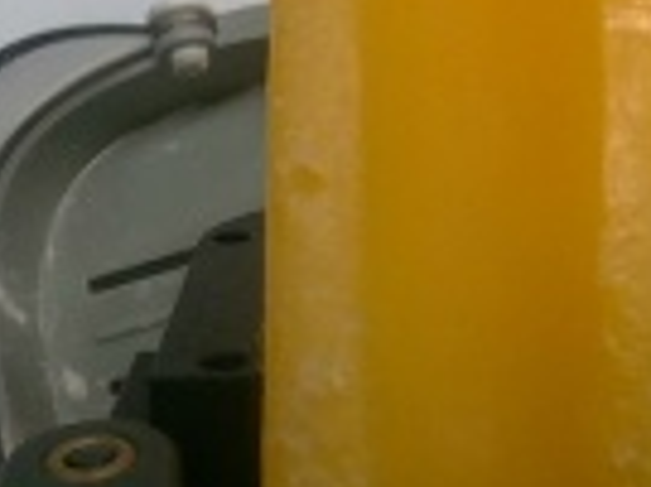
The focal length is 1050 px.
As for the yellow slab at 484,344 and the grey container at 74,238, the farther away is the grey container.
The segment joining the yellow slab at 484,344 and the grey container at 74,238 has a length of 10.5 centimeters.
In the depth comparison of the spot at 301,26 and the spot at 248,262, the closer one is the spot at 301,26.
